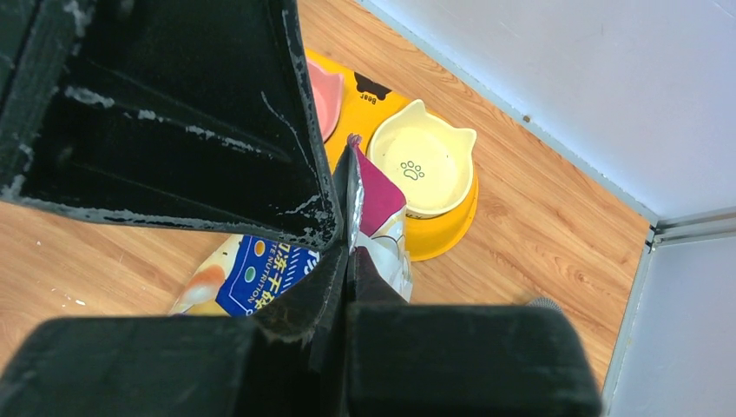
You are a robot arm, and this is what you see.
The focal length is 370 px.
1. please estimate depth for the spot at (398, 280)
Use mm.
approximately 221 mm
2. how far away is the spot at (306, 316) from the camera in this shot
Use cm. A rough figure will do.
approximately 8 cm
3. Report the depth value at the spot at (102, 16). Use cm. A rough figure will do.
approximately 6 cm
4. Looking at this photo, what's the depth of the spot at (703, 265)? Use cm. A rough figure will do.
approximately 54 cm
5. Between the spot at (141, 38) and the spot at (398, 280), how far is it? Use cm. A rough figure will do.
approximately 18 cm
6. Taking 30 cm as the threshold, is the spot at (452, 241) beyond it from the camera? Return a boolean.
true
